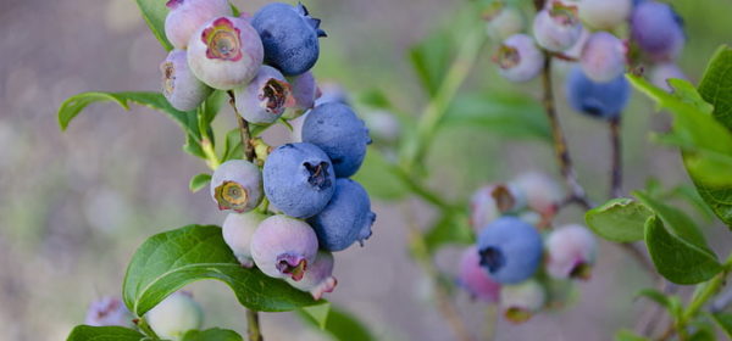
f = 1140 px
How much deeper does the blueberry cluster seen at <523, 247> sit in the image than the ripe blue blueberry seen at <299, 179>? (in cm)
7.7
Can you measure the blueberry seen at <225, 52> to pixel <655, 235>? (in cm)
9.0
Say how far the ripe blue blueberry seen at <299, 179> is from the blueberry cluster seen at <523, 247>. (in cm)
9.4
Estimate the depth separation of pixel <508, 16> relative to the green leaf seen at <200, 264>. (in cm)
6.1
Distance of pixel <271, 46> from the lens? (in cm)
22.1
Can you tell how far the blueberry seen at <225, 52> is from the camera? (in cm)
21.0
